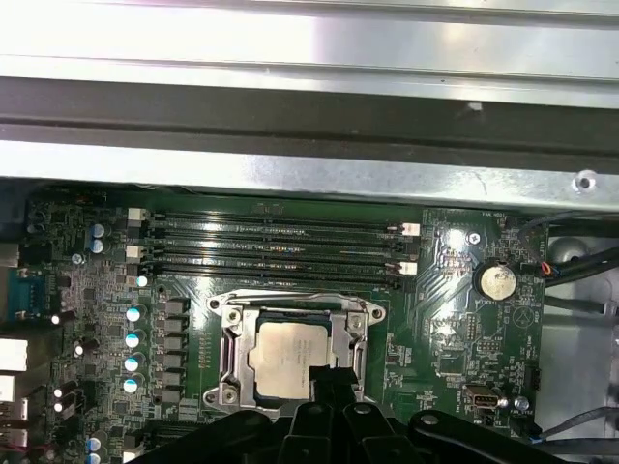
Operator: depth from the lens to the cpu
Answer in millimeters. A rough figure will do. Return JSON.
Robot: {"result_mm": 217}
